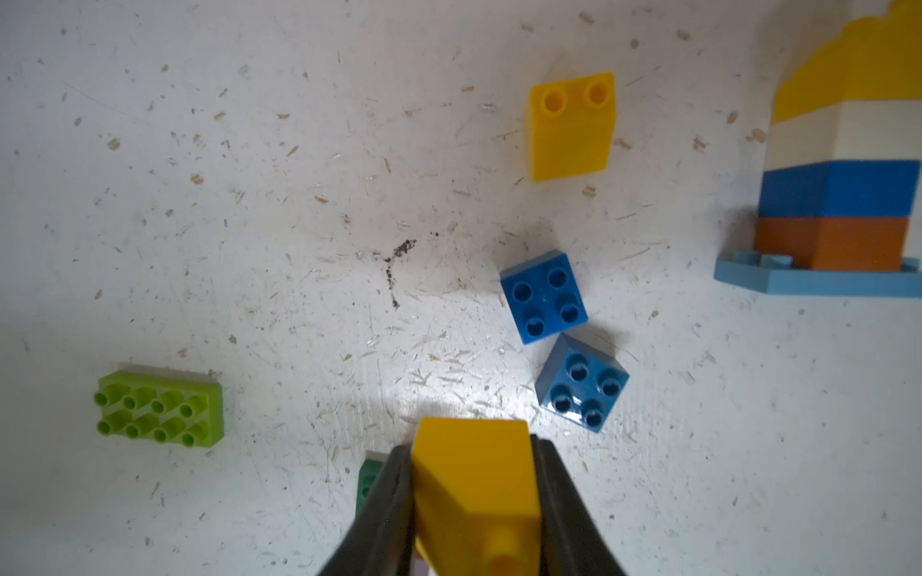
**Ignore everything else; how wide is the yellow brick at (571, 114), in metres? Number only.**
0.03

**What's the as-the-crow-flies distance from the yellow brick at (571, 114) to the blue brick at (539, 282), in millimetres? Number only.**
65

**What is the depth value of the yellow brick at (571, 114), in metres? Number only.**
0.13

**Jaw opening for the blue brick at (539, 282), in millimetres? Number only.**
31

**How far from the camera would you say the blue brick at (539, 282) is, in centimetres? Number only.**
15

